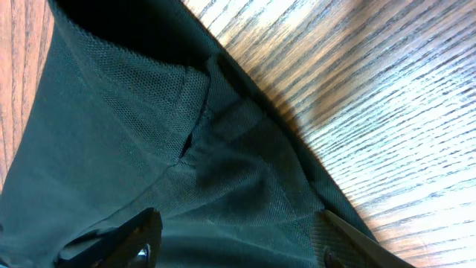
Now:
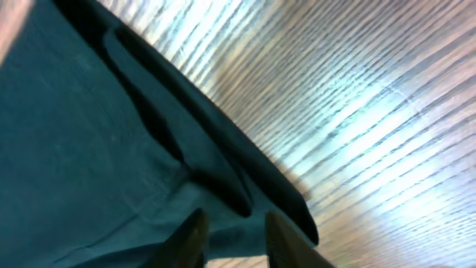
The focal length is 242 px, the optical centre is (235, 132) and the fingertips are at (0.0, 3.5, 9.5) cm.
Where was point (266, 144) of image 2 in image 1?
[349, 189]
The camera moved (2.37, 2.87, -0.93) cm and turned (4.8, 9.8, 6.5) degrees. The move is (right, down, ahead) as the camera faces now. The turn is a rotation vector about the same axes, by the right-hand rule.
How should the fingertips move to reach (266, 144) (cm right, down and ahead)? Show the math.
In image 1: (349, 189)
Lens distortion: small
Without the rotation = (349, 189) rotated by (-4.8, -9.8, -6.5) degrees = (310, 196)
Parallax in y = 196 - 144 = 52 px
Pixels from centre = 196 - 132 = 64 px
Depth = (focal length × move down - pixels from centre × move ahead) / parallax = (242 × 2.87 - 64 × (-0.93)) / 52 = (694.54 - (-59.52)) / 52 = 754.06 / 52 = 14.5 cm
Right of the camera = (x - centre x) × depth / focal length = (266 - 235) × 14.5 / 242 = 1.9 cm
Down from the camera = (y - centre y) × depth / focal length = (144 - 132) × 14.5 / 242 = 0.7 cm
From the fingertips = (right, down, depth) - fingertips = (1.9, 0.7, 14.5) - (0.0, 3.5, 9.5) = (1.9, -2.8, 5.0) cm
If I closed now, would that point be between the fingertips? no
